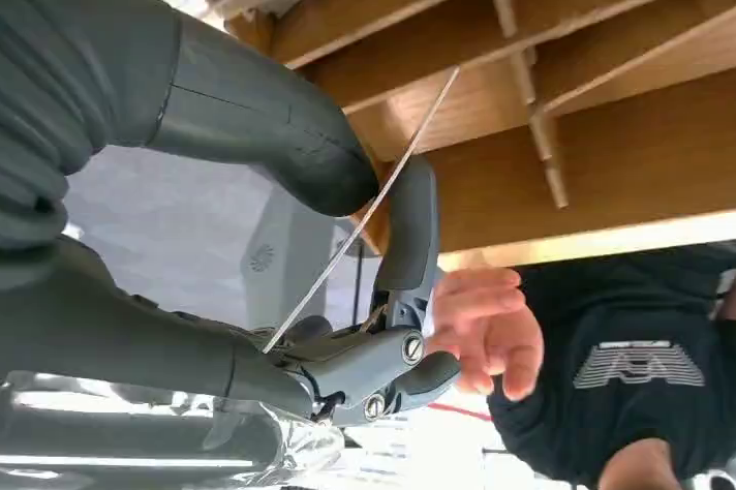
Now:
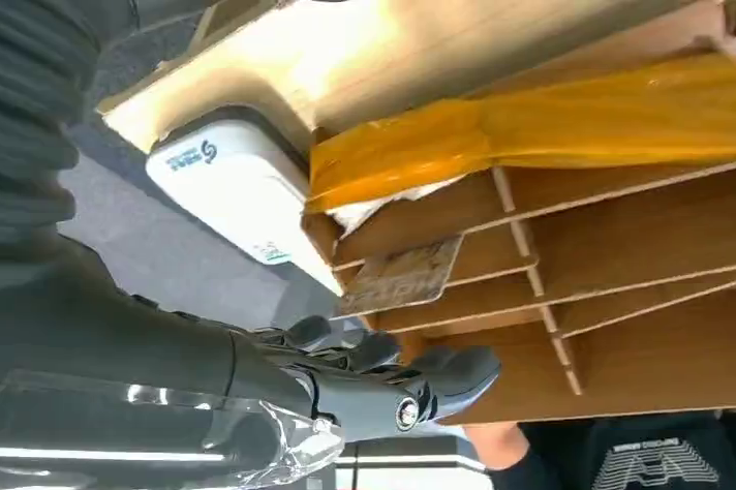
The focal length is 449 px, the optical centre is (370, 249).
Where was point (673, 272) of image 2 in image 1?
out of view
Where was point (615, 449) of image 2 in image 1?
[602, 345]
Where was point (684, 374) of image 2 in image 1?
[708, 169]
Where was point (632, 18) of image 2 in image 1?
out of view
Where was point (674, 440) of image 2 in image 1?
[665, 343]
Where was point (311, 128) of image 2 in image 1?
out of view
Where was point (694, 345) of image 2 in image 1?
[727, 132]
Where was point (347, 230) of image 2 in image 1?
out of view
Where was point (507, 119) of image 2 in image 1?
out of view
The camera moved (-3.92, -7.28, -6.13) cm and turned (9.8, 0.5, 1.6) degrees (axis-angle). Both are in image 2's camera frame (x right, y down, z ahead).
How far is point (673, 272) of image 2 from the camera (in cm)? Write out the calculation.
Same point in image 1: out of view, so can't triangulate
Depth ~ 19.7 cm
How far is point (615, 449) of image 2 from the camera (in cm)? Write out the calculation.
Same point in image 1: (602, 345)
Lens distortion: small
Corrected for the turn = (602, 345) rotated by (-9.8, -0.5, -1.6) degrees = (613, 422)
Parallax in y = 422 - 449 = -27 px
Pixels from centre = 422 - 249 = 173 px
Depth = (focal length * move down - pixels from centre * move ahead) / parallax = (449 * (-7.28) - 173 * (-6.13)) / (-27) = (-3268.72 - (-1060.49)) / (-27) = -2208.23 / (-27) = 81.8 cm
